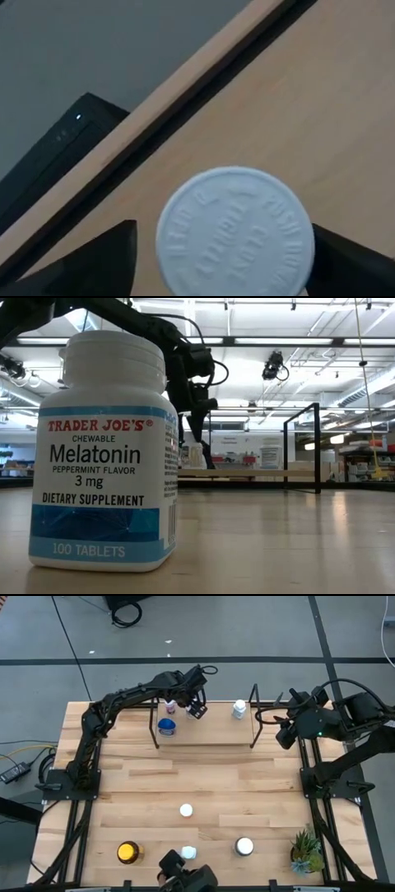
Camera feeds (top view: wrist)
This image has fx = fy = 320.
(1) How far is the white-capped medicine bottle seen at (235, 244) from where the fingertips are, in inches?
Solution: 1.2in
